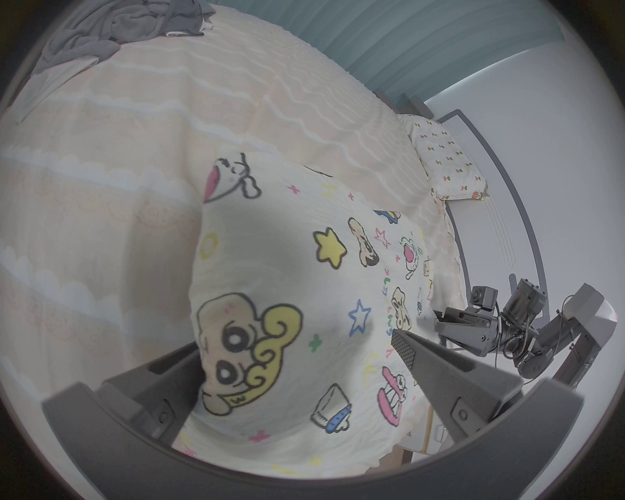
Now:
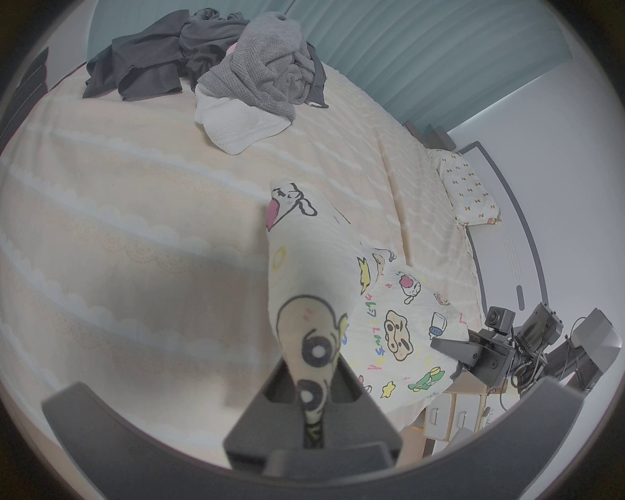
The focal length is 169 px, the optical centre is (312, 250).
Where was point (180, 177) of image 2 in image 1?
out of view
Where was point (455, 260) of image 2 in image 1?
[428, 237]
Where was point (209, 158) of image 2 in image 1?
out of view
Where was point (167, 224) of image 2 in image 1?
out of view
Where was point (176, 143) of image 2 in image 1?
out of view
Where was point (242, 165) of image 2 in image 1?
out of view
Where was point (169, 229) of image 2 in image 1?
out of view
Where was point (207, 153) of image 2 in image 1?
out of view
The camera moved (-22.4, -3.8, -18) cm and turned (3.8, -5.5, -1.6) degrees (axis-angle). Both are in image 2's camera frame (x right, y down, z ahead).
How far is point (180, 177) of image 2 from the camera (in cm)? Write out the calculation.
In image 1: out of view, so can't triangulate
Depth by eye ≈ 12.9 cm
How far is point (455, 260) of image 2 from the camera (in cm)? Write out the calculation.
In image 1: (428, 237)
Lens distortion: too large to triangulate
Depth by eye ≈ 52.5 cm
